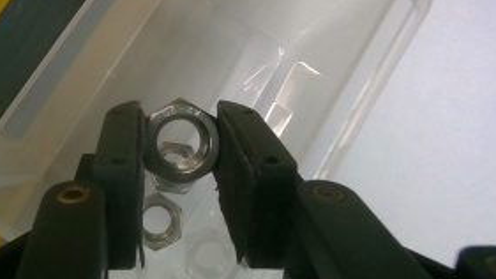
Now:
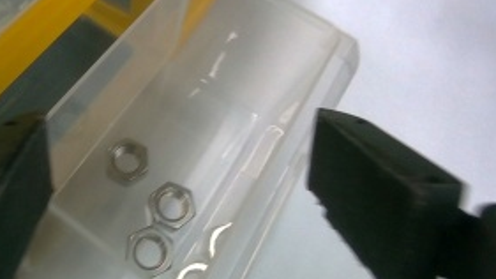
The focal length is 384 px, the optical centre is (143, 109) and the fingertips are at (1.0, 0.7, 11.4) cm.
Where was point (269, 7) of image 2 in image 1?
out of view
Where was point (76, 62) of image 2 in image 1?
out of view
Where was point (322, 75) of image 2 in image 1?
[383, 19]
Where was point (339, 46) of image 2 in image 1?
out of view
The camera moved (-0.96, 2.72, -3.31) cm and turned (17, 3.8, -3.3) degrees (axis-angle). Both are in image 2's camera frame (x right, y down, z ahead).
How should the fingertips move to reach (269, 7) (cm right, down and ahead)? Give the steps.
Match in image 1: out of view, so can't triangulate
Depth by eye ≈ 15.7 cm
Right of the camera = (x - centre x) * depth / focal length = (269 - 143) * 15.7 / 384 = 5.2 cm
Down from the camera = (y - centre y) * depth / focal length = (7 - 109) * 15.7 / 384 = -4.2 cm
From the fingertips = (right, down, depth) - fingertips = (5.2, -4.2, 15.7) - (1.0, 0.7, 11.4) = (4.2, -4.9, 4.3) cm
Between the fingers? no
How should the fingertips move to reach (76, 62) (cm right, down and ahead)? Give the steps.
Match in image 1: out of view, so can't triangulate
Depth by eye ≈ 24.4 cm
Right of the camera = (x - centre x) * depth / focal length = (76 - 143) * 24.4 / 384 = -4.3 cm
Down from the camera = (y - centre y) * depth / focal length = (62 - 109) * 24.4 / 384 = -3.0 cm
From the fingertips = (right, down, depth) - fingertips = (-4.3, -3.0, 24.4) - (1.0, 0.7, 11.4) = (-5.3, -3.7, 13.0) cm
Between the fingers? no
